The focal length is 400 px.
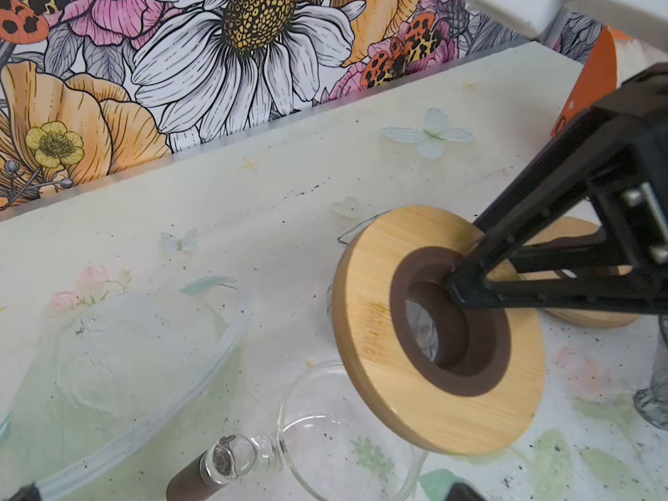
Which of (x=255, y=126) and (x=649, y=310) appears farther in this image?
(x=255, y=126)

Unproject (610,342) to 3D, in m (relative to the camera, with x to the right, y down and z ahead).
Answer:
(0.236, 0.079, 0.418)

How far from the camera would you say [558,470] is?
0.334 meters

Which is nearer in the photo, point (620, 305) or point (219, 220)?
point (620, 305)

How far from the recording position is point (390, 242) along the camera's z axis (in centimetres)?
18.1

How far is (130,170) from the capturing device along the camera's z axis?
19.55 inches

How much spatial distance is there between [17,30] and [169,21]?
154 millimetres

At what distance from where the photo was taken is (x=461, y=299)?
19.5 centimetres

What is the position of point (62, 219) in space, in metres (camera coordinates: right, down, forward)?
(-0.312, -0.035, 0.414)

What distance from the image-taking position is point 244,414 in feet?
1.034

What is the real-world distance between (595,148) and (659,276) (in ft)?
0.148

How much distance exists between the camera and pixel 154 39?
0.440m

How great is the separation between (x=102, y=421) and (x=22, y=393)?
7.7 centimetres

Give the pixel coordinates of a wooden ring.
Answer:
(370, 307)

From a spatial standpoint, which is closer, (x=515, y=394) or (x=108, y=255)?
(x=515, y=394)

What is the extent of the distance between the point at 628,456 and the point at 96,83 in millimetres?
587

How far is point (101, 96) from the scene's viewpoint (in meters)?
0.436

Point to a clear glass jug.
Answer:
(345,470)

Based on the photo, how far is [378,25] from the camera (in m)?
0.634
